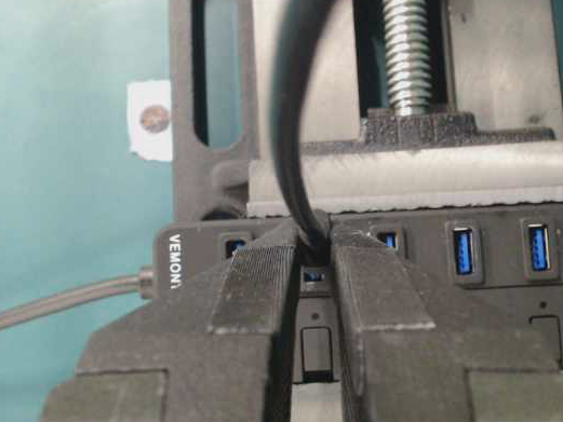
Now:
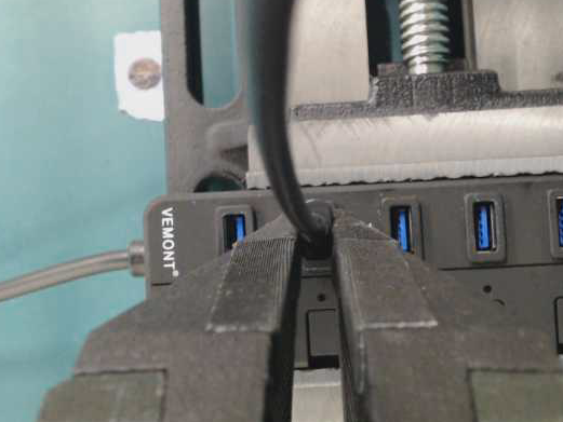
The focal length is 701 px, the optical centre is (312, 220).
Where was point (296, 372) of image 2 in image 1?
[293, 385]
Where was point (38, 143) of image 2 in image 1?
[55, 181]
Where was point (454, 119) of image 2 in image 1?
[435, 155]
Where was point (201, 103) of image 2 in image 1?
[206, 144]
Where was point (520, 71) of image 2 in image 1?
[496, 114]
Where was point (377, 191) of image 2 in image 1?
[366, 219]
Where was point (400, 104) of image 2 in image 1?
[387, 141]
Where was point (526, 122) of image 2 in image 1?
[500, 157]
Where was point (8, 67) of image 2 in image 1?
[29, 112]
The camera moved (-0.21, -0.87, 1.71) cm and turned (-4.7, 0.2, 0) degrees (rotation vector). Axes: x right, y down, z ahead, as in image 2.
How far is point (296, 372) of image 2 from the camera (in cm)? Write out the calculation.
In image 1: (293, 385)
Lens distortion: small
Corrected for the turn = (293, 385) rotated by (4.7, -0.2, 0) degrees = (291, 325)
Shift in y = 325 − 372 = -47 px
Pixels from centre = 325 − 220 = 105 px
Depth = (focal length × move down − pixels from centre × move ahead) ÷ shift = (701 × (-0.87) − 105 × 1.71) ÷ (-47) = (-609.87 − 179.55) ÷ (-47) = -789.42 ÷ (-47) = 16.8 cm
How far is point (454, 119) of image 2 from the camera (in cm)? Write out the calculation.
In image 1: (435, 155)
Lens distortion: small
Corrected for the turn = (435, 155) rotated by (4.7, -0.2, 0) degrees = (434, 96)
Shift in y = 96 − 119 = -23 px
Pixels from centre = 96 − 220 = -124 px
Depth = (focal length × move down − pixels from centre × move ahead) ÷ shift = (701 × (-0.87) − (-124) × 1.71) ÷ (-23) = (-609.87 − (-212.04)) ÷ (-23) = -397.83 ÷ (-23) = 17.3 cm
